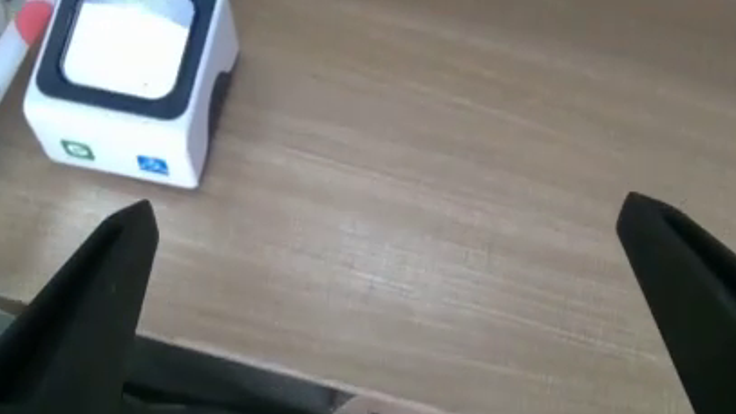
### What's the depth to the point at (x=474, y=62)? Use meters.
~0.431 m

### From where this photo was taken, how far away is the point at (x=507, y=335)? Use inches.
~14.1 in

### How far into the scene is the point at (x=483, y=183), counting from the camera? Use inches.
~15.5 in

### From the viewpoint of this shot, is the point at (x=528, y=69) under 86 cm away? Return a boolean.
true

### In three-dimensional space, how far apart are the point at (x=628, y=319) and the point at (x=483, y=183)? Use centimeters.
~12.3 cm

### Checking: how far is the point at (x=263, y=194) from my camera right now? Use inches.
~14.6 in

